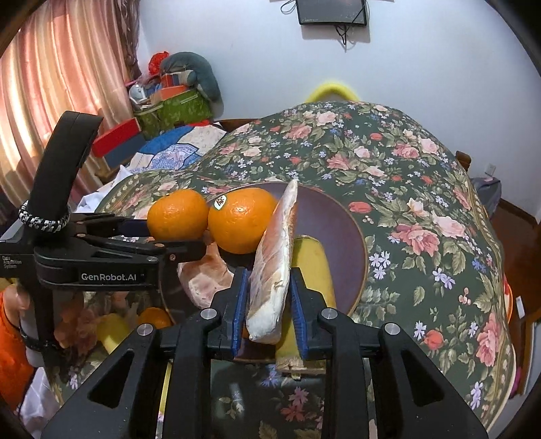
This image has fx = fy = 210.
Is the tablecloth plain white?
No, it is dark with a pattern of flowers and leaves.
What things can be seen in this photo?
There are oranges, peeled citrus wedges, yellow fruit, a dark round plate, a floral tablecloth, curtains and a black gripper.
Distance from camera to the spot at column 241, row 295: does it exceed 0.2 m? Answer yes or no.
no
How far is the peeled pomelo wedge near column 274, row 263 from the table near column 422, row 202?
about 0.26 m
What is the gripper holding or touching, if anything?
It is holding a pale, peeled citrus wedge between its black fingers.
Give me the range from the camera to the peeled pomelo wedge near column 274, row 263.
about 0.10 m
